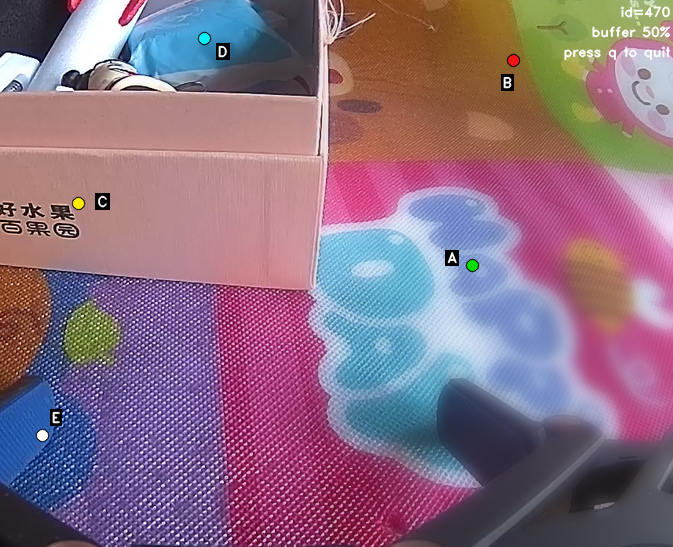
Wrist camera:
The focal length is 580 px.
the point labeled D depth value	23.1 cm
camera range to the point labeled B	34.2 cm
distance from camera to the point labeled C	16.8 cm
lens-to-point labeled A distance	21.4 cm
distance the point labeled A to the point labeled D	14.4 cm
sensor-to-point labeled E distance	12.8 cm
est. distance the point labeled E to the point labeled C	7.4 cm
